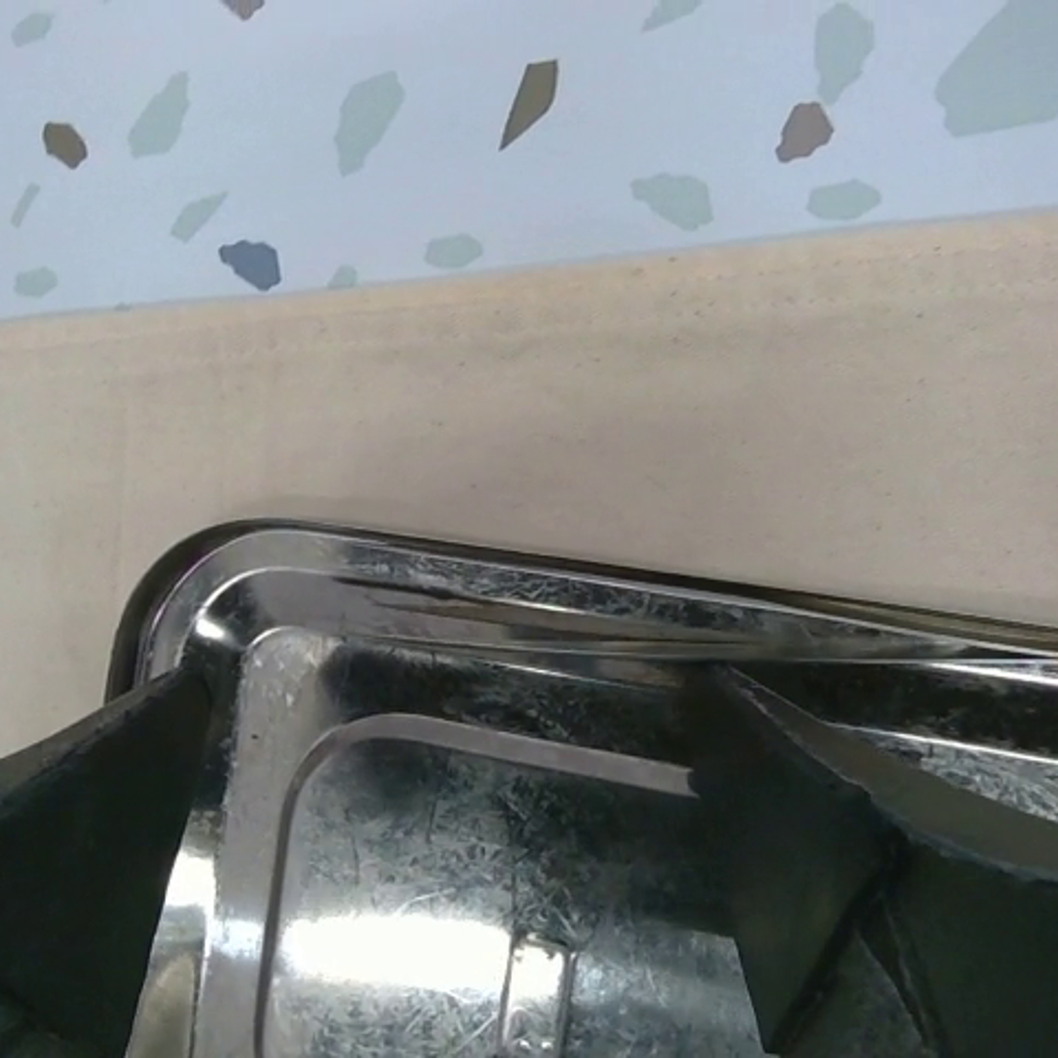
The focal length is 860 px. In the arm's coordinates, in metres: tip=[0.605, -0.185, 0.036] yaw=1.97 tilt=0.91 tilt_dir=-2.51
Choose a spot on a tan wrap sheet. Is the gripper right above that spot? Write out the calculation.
Tan wrap sheet: at (935, 417)
Spot straight below the gripper: (469, 670)
Offset right in the image ≈ 0.079 m
Offset up in the image ≈ 0.044 m
Image right, in the arm's axes = (cos(yaw), sin(yaw)) = (cos(1.97), sin(1.97)) = (-0.389, 0.921)
Image up, in the arm's axes = (-sin(yaw), cos(yaw)) = (-0.921, -0.389)
Move = offset right × image right + offset up × image up = 0.079 × (-0.389, 0.921) + 0.044 × (-0.921, -0.389) = (-0.071, 0.056) m
Target = tip + move = (0.605, -0.185) + (-0.071, 0.056) = (0.534, -0.129) m
Distance to move = √((-0.071)² + 0.056²) = 0.090 m
Lined up (within 0.02 m)? 0.090 ≥ 0.02, so no
